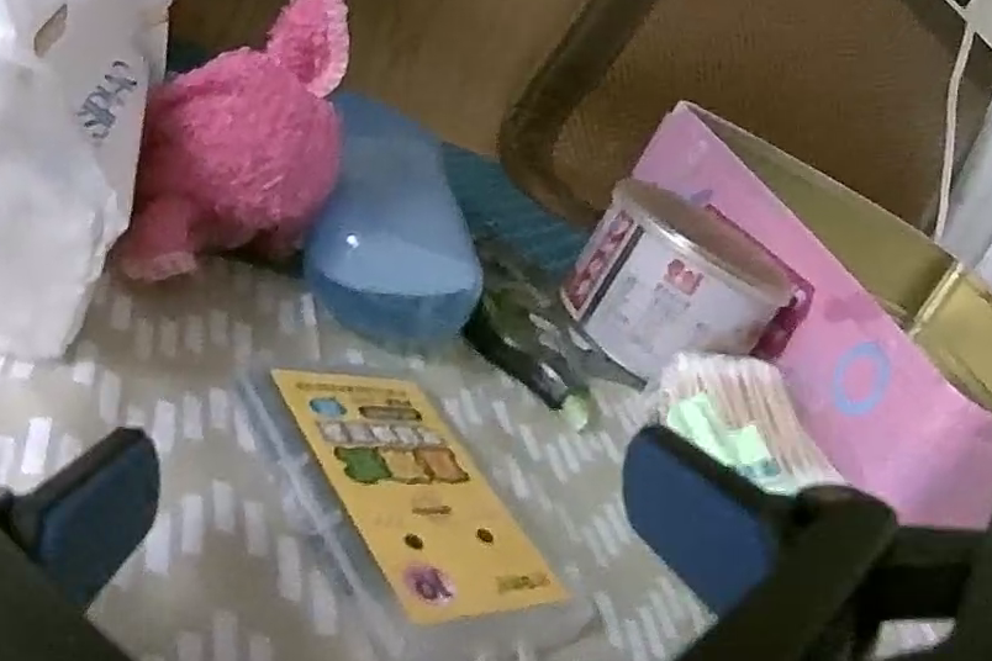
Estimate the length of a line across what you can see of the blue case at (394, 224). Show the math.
Physical size ~ 4.8 cm
Edges: (322, 209), (473, 242)
Size in pixels = sqrt((473 - 322)**2 + (242 - 209)**2) = 155 px
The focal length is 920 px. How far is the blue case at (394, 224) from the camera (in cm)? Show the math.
Distance = focal length * physical size / size in pixels = 920 * 4.8 / 155 = 28.5 cm
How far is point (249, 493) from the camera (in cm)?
18.8
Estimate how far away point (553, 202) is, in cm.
50.0
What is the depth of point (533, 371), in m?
0.286
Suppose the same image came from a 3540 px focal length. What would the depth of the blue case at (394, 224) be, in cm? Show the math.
Distance = focal length * physical size / size in pixels = 3540 * 4.8 / 155 = 109.6 cm
